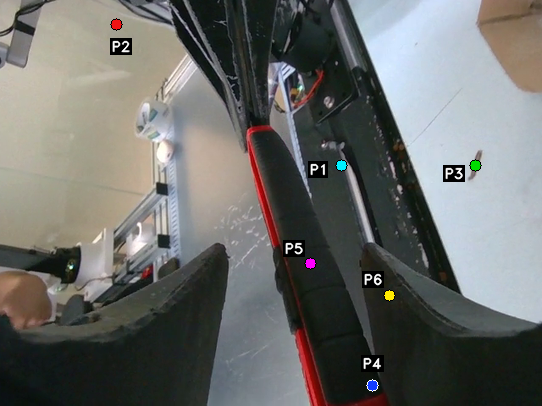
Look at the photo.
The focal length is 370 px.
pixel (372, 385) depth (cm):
10.4
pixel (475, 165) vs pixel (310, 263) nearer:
pixel (310, 263)
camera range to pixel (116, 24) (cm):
107.9
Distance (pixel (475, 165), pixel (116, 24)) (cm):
110.0
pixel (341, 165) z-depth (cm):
43.6
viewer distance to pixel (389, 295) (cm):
9.9
